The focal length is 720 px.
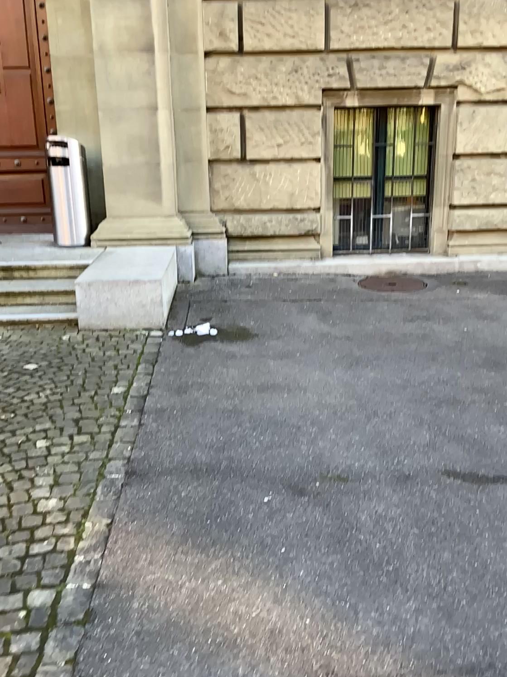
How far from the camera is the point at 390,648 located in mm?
2305

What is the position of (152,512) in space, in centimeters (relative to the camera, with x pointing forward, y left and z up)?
(308, 43, -74)

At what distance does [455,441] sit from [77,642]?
2.12 meters

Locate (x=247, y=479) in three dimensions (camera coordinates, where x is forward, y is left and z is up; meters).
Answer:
(3.36, 0.03, -0.65)

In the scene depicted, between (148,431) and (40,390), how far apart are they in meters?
0.91

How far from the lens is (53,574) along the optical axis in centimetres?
270

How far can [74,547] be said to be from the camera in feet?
9.39

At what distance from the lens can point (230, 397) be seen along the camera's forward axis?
167 inches

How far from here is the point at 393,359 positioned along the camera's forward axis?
473 centimetres

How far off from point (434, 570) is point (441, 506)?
464 mm

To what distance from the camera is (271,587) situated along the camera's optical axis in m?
2.59

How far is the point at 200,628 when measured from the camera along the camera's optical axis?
2.40 m

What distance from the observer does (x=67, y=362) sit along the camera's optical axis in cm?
474

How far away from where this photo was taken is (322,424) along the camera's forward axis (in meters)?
3.89

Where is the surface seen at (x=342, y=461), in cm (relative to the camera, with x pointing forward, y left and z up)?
(350, -43, -60)
